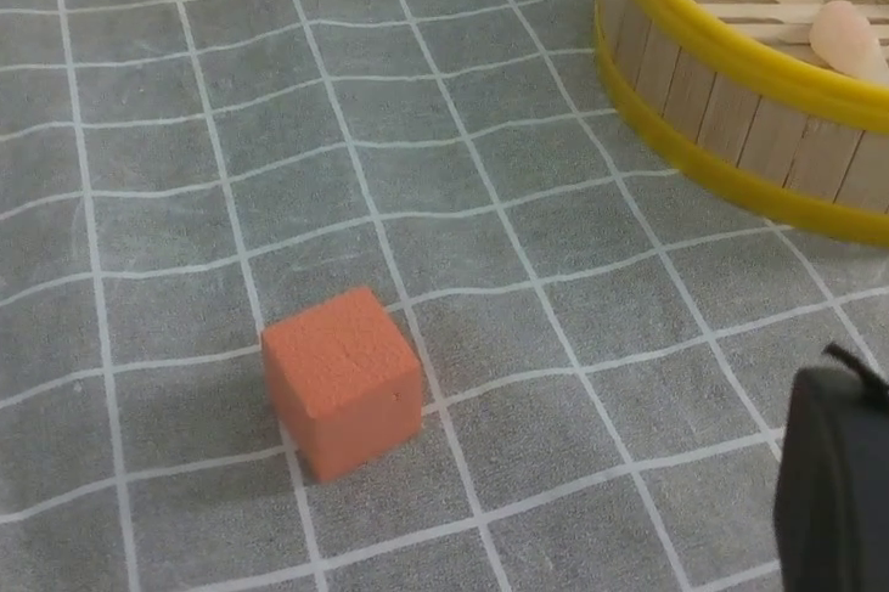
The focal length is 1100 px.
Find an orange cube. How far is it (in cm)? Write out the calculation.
Location: (343, 370)
Edge pixels: (308, 310), (382, 453)
Span in the image = sqrt((382 - 308)**2 + (453 - 310)**2) = 161 px
True span ~ 4.9 cm
Distance = focal length * true span / span in the image = 1100 * 4.9 / 161 = 33.5 cm
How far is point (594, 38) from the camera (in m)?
0.478
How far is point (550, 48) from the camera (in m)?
0.484
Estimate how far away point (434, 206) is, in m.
0.410
